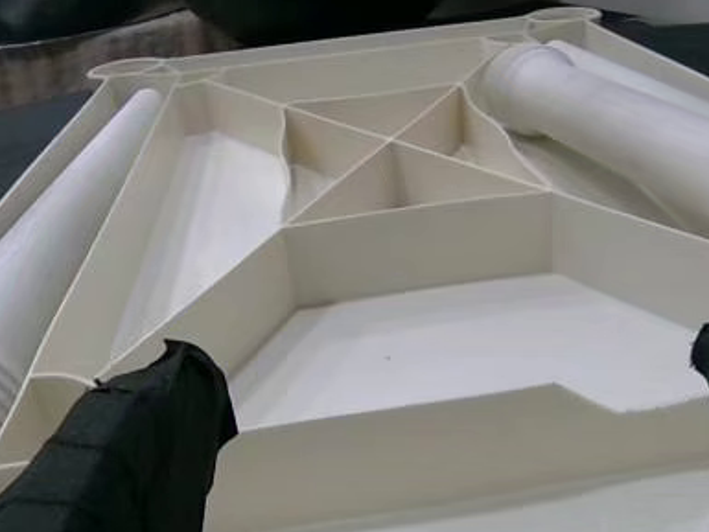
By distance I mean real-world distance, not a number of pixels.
[INFO] point (444, 372) ↔ point (514, 148) distance: 14 cm.
[INFO] camera-to-point (444, 372) distance: 22 cm.
[INFO] farther from camera (point (356, 111) vs point (214, 398)): Point (356, 111).
[INFO] depth offset point (245, 190) relative to point (264, 352): 12 cm.
[INFO] point (383, 370) camera distance: 23 cm.
